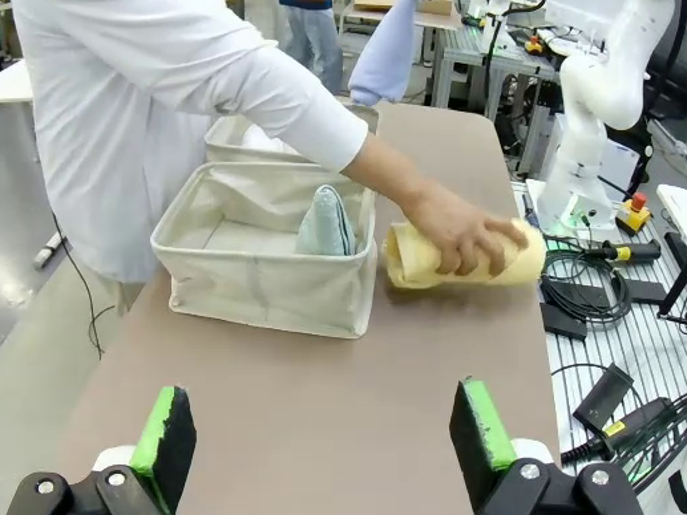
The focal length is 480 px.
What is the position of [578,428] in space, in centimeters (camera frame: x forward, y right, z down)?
(69.9, 39.4, 27.9)

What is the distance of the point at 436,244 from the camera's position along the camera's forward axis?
1.947 feet

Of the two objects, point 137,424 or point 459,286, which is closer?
point 137,424

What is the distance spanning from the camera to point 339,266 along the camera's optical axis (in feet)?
1.807

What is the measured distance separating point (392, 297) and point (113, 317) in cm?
143.7

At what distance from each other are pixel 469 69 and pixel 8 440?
344.1cm

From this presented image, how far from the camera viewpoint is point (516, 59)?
2177 mm

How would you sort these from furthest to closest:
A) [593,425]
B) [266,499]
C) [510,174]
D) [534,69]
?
[510,174] → [534,69] → [593,425] → [266,499]

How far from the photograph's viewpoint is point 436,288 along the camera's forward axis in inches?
28.13

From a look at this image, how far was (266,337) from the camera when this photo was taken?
625 millimetres

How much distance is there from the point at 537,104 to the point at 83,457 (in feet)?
8.415

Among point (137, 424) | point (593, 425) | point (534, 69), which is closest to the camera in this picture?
point (137, 424)

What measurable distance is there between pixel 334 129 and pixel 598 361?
2.135 ft

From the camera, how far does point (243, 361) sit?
0.593 metres

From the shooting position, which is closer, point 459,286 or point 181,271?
point 181,271

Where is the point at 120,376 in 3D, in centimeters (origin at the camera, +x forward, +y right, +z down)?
(55.8, -28.5, 15.3)

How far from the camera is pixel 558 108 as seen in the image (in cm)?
236.2

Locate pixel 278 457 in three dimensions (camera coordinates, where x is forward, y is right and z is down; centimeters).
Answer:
(49.9, -7.0, 22.2)

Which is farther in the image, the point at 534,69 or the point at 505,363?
the point at 534,69

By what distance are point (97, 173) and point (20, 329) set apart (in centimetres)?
146.3

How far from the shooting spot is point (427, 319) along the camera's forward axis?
66.9cm

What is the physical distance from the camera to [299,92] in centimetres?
52.6

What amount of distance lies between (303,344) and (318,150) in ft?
0.819
